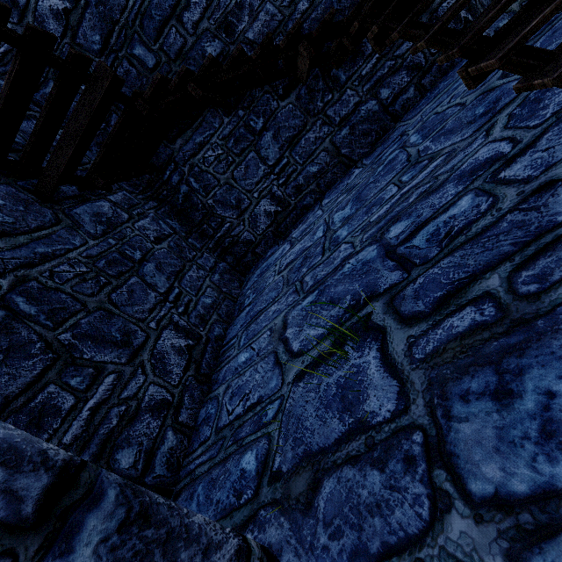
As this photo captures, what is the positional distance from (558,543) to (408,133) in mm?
5057

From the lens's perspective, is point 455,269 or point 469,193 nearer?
point 455,269

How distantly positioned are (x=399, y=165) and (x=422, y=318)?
114 inches

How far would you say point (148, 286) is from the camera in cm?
434

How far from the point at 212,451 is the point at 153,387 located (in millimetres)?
1110

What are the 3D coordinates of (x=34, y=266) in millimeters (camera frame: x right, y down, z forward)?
(-2849, -168, 3250)

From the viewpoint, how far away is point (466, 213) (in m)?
2.16

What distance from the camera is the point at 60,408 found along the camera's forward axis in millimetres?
2551

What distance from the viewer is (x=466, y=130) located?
10.1ft

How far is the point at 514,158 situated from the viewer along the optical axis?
216 centimetres

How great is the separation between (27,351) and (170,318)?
5.74 feet

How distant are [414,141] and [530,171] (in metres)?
2.52

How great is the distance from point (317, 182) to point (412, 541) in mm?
5932

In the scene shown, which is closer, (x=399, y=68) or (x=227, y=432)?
(x=227, y=432)

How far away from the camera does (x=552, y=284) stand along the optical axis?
134 centimetres

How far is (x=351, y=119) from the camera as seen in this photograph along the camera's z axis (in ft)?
18.2

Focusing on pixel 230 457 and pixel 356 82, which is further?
pixel 356 82

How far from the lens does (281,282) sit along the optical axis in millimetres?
4508

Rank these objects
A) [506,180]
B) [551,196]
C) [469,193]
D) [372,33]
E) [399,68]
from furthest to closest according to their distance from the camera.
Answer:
[399,68] > [372,33] > [469,193] > [506,180] > [551,196]

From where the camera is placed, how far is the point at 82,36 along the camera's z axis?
5.11 meters

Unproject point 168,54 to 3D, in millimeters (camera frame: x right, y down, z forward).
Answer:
(-2082, -4171, 5184)

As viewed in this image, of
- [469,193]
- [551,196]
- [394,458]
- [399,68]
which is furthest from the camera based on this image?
[399,68]

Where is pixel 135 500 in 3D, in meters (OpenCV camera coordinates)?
(-0.61, 0.93, 1.19)
